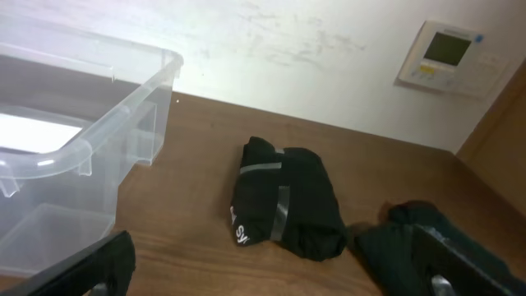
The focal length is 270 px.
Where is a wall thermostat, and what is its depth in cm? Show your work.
Location: (445, 60)
Opposite edges: (447, 90), (462, 29)
Size in pixels = sqrt((462 - 447)^2 + (90 - 29)^2) = 63 px
Actual size: about 12.7 cm
Distance = focal length * actual size / size in pixels = 270 * 12.7 / 63 = 54.4 cm
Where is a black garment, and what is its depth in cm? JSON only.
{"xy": [311, 233], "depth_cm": 28.6}
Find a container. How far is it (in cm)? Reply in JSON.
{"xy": [86, 81], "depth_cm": 39.3}
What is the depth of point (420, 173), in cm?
54.2
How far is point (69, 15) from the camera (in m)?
0.52
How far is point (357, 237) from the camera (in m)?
0.32
